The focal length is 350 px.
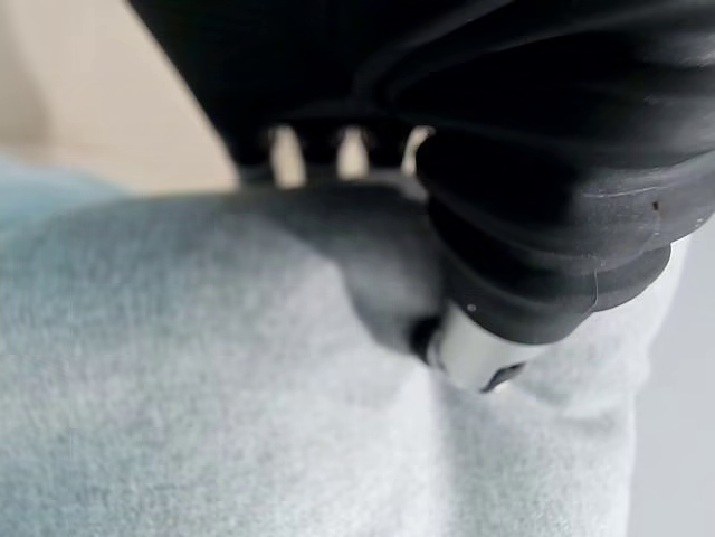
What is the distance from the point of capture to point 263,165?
0.367ft

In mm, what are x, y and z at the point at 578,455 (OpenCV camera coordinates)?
(63, 49, 104)

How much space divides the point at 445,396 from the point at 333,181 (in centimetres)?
7.1

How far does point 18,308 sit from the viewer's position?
0.083m

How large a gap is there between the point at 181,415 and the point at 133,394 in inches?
0.49

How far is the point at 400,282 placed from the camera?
0.096 metres

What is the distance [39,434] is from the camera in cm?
7.7

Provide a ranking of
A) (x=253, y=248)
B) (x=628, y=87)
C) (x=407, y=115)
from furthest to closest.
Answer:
(x=253, y=248) > (x=407, y=115) > (x=628, y=87)

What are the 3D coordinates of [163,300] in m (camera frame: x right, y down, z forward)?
(-0.050, 0.003, 0.087)

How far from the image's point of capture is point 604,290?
0.064 m

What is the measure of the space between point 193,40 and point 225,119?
22mm

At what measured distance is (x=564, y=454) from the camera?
0.338ft

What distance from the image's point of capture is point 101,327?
0.084 meters

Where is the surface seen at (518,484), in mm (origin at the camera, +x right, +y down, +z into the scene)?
(44, 56, 101)

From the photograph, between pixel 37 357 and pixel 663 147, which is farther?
pixel 37 357

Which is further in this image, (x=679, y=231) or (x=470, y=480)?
(x=470, y=480)

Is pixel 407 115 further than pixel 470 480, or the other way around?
pixel 470 480

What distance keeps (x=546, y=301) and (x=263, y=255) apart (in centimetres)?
6.7

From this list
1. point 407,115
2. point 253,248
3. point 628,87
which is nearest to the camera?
point 628,87

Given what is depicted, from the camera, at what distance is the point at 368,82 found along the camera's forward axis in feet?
0.222

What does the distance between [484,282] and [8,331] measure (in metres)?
0.107

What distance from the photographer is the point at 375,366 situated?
9.3 centimetres

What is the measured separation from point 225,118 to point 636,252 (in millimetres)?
99
